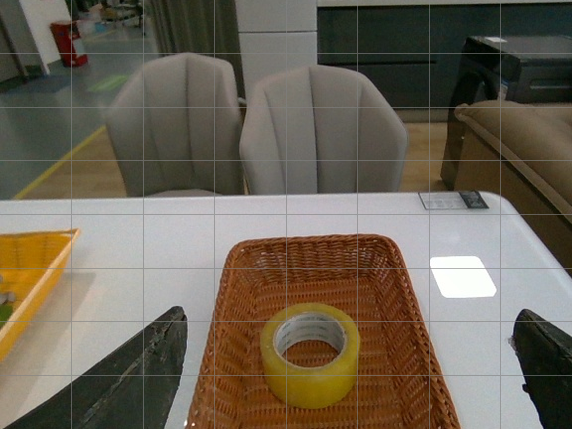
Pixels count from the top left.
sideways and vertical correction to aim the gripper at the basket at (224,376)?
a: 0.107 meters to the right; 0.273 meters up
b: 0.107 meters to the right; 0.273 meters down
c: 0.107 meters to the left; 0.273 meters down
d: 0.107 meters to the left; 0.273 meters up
c
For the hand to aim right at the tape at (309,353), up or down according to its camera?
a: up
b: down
b
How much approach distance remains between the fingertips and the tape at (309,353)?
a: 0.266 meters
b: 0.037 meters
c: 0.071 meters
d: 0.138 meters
a
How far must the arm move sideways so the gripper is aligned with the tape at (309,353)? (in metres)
0.019 meters to the left
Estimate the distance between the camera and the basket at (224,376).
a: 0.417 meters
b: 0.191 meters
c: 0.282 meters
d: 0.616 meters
a
